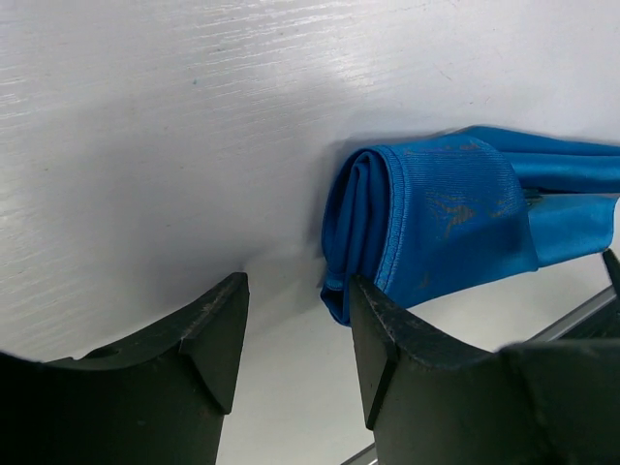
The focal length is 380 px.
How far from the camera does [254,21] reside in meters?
0.104

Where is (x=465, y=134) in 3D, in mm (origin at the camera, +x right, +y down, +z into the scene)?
(68, -46, 168)

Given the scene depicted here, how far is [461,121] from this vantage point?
16.6 cm

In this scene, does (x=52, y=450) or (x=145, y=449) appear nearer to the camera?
(x=52, y=450)

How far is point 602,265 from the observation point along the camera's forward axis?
370 millimetres

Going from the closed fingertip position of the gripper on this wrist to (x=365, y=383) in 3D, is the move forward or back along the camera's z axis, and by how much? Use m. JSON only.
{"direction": "back", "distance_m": 0.042}

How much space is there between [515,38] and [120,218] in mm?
167

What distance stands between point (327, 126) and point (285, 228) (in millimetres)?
42

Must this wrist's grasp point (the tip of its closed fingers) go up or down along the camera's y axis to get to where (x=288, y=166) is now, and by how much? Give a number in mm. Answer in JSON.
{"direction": "up", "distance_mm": 42}

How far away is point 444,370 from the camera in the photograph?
0.044 meters

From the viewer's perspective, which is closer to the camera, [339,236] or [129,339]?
[129,339]

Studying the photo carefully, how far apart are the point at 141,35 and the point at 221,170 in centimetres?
4.3

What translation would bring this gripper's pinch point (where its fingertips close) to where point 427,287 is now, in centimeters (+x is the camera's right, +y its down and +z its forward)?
(5.7, 0.6, 2.0)

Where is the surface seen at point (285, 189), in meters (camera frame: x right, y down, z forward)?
(-0.010, -0.018, 0.140)

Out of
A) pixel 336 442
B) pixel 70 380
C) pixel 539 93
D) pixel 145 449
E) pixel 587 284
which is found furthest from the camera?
pixel 587 284

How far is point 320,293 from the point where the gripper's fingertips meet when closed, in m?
0.034

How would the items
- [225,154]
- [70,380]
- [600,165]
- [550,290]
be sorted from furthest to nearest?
[550,290] > [600,165] > [225,154] > [70,380]

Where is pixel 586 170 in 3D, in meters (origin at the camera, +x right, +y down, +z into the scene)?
(0.149, -0.037, 0.204)

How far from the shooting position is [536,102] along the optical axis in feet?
0.604

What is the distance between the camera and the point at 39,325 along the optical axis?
0.121m

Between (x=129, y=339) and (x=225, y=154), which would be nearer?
(x=129, y=339)

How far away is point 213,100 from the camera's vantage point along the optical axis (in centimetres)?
11.0

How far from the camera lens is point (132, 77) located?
0.320 feet

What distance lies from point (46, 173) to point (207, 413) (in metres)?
0.075

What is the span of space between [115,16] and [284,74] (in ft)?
0.154

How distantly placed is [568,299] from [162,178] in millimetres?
402

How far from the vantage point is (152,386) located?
0.062 m
